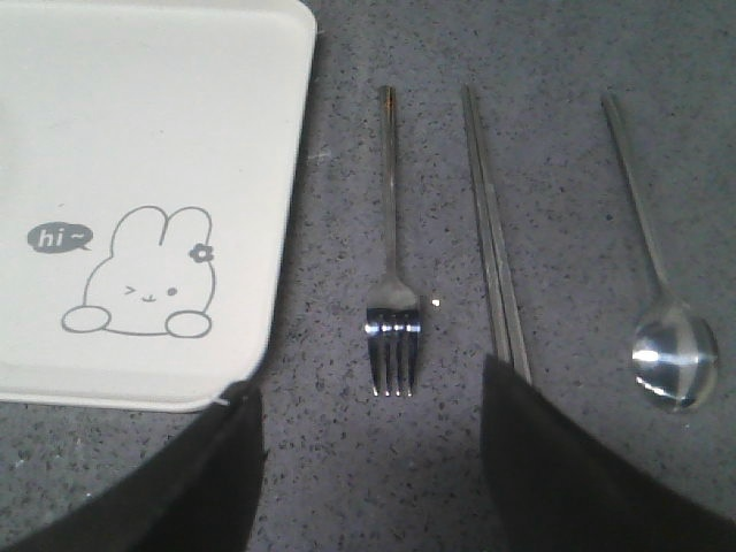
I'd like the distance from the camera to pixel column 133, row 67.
~0.345 meters
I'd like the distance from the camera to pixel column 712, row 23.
~0.368 meters
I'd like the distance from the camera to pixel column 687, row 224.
~0.288 meters
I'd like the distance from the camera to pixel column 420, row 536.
~0.217 meters
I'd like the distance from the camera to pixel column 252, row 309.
~0.262 meters
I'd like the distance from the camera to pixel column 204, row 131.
~0.319 meters
